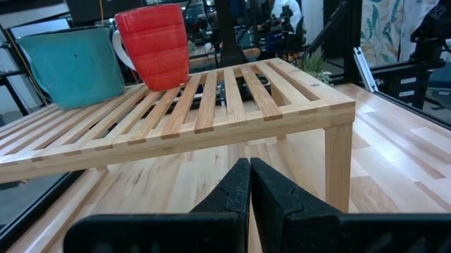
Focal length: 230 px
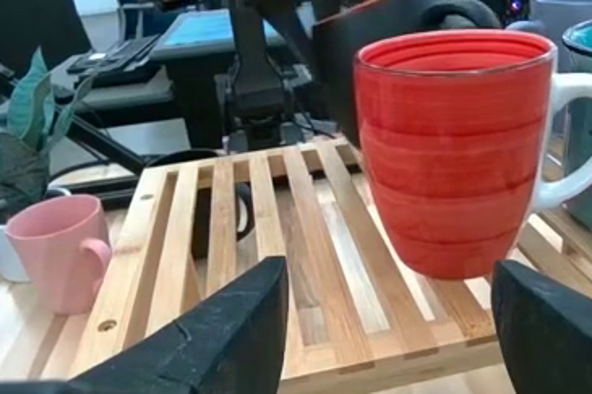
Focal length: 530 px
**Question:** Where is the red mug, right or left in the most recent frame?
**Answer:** right

